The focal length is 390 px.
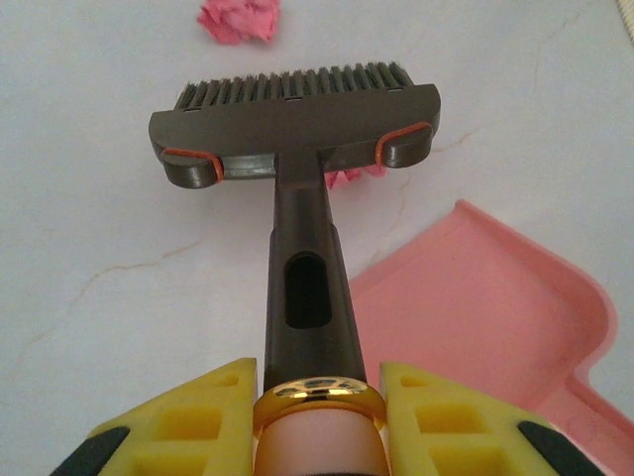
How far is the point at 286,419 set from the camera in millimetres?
75

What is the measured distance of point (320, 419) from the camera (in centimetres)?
7.3

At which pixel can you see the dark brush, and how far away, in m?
(297, 119), 0.182 m

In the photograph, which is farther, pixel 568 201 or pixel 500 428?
pixel 568 201

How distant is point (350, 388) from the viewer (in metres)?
0.079

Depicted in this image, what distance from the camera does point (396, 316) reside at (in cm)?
26.7

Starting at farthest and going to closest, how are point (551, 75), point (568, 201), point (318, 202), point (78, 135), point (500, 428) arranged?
point (551, 75)
point (568, 201)
point (78, 135)
point (318, 202)
point (500, 428)

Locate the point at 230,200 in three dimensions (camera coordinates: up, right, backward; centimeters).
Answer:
(2.6, -6.1, -27.3)

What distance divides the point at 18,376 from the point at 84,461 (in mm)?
228

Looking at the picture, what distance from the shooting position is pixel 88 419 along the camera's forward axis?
230mm

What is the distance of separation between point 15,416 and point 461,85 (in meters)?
0.385

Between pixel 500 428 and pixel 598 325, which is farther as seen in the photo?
pixel 598 325

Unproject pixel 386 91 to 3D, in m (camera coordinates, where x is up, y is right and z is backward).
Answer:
(0.074, 0.035, -0.199)

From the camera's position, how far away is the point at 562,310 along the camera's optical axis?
28.1cm

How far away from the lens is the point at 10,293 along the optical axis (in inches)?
9.52

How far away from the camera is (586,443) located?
0.538ft

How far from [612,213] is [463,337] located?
0.165 metres

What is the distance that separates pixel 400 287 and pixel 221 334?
125mm
